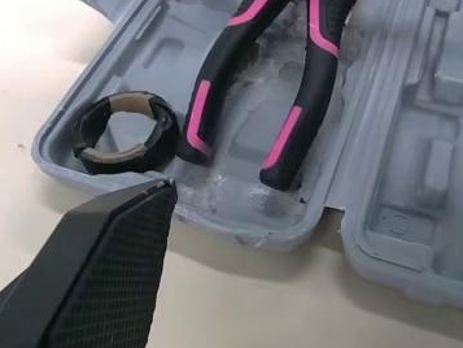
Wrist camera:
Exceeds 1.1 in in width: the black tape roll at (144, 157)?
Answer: yes
